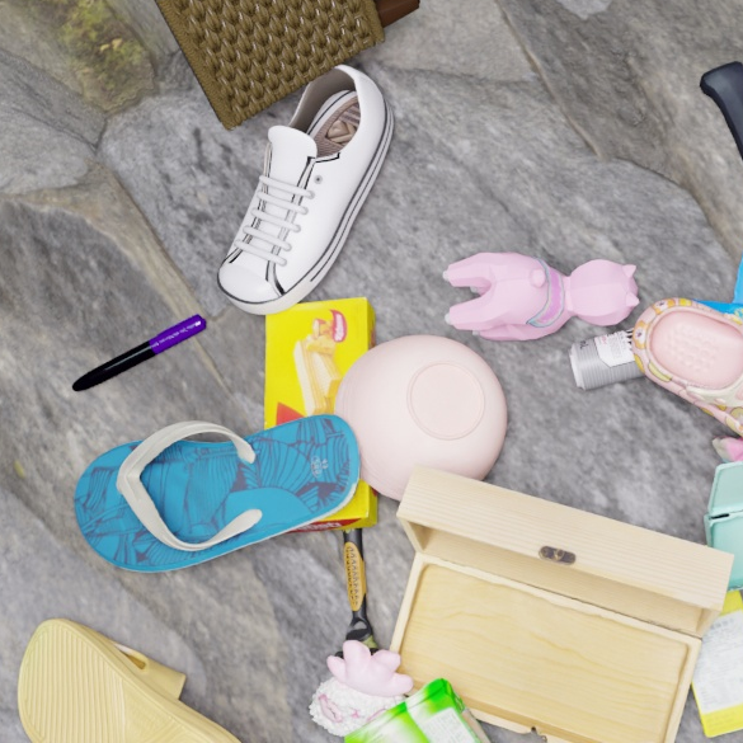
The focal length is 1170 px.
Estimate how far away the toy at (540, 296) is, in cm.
101.7
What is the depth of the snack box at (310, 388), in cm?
102.5
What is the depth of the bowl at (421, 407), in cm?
98.4
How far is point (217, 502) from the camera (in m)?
0.943
